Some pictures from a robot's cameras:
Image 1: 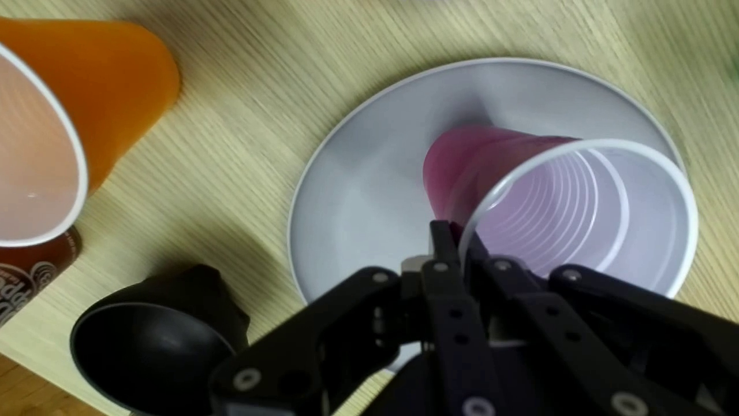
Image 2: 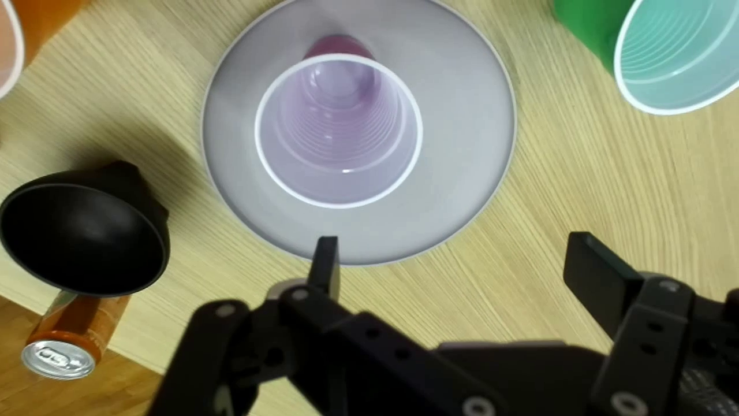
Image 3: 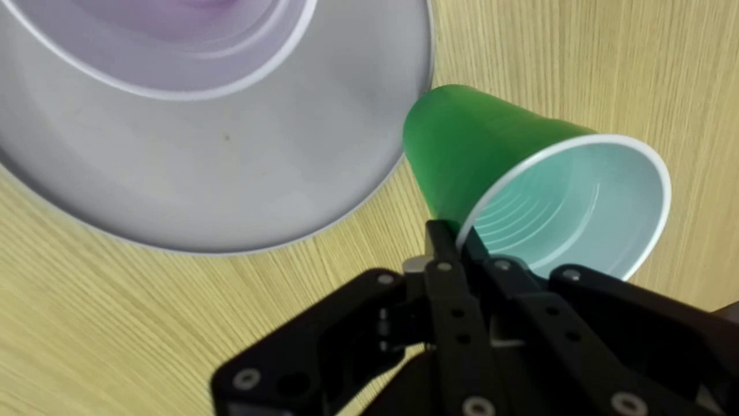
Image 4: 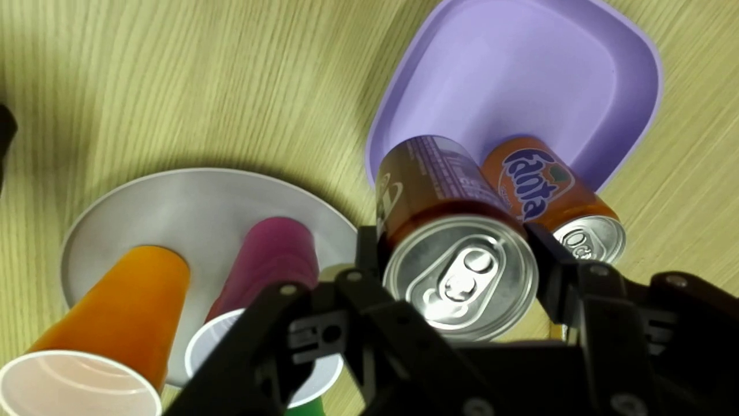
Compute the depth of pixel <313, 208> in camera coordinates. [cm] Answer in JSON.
{"result_cm": 33.1}
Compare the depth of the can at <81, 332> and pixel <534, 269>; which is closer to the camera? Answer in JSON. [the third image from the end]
{"result": "can at <81, 332>"}
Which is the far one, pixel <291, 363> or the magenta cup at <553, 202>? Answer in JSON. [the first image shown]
{"result": "magenta cup at <553, 202>"}
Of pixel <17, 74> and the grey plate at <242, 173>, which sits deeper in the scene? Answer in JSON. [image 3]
{"result": "grey plate at <242, 173>"}
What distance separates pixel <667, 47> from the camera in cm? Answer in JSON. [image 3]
{"result_cm": 32.7}
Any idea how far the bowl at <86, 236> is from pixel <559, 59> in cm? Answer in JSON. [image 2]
{"result_cm": 43.9}
